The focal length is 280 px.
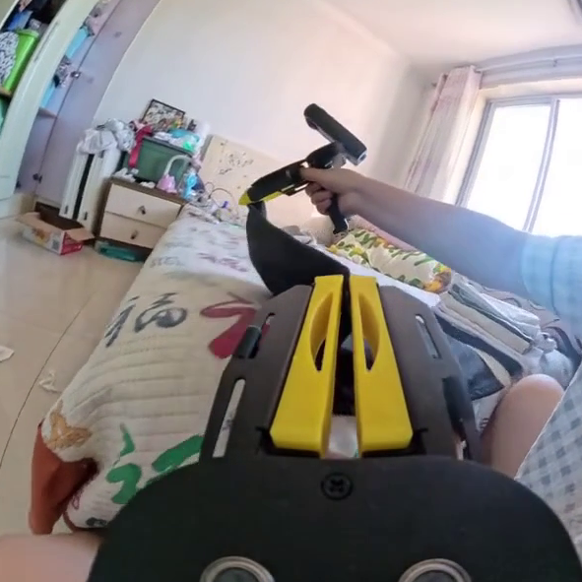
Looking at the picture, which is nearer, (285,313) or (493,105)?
(285,313)

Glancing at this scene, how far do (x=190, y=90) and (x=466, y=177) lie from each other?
3.004m

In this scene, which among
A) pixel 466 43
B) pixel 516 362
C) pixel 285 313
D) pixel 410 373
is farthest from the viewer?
pixel 466 43

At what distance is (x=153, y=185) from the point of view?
1.972 m

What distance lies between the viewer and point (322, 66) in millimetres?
2388

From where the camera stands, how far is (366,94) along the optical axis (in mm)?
2632

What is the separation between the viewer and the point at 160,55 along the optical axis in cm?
191.8

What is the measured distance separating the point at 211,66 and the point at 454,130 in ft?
8.557

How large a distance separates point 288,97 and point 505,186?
2419 mm

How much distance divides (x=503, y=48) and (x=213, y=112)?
10.192 feet

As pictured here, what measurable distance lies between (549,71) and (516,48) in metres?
0.493

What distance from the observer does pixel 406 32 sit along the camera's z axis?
80.47 inches

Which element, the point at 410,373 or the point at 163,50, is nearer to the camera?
the point at 410,373

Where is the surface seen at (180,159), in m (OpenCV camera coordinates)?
(-0.936, -1.032, 2.018)

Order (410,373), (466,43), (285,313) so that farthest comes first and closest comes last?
(466,43) → (285,313) → (410,373)

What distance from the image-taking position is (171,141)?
6.482 feet

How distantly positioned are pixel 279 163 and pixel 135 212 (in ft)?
4.836

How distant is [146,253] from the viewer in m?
1.999

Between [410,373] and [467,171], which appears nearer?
[410,373]

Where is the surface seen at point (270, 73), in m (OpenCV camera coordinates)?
(-0.317, -2.202, 2.299)

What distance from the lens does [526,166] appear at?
5.787 ft

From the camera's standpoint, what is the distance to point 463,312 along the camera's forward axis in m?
0.665

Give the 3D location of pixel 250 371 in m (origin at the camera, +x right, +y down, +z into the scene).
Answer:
(-0.013, 0.024, 0.082)
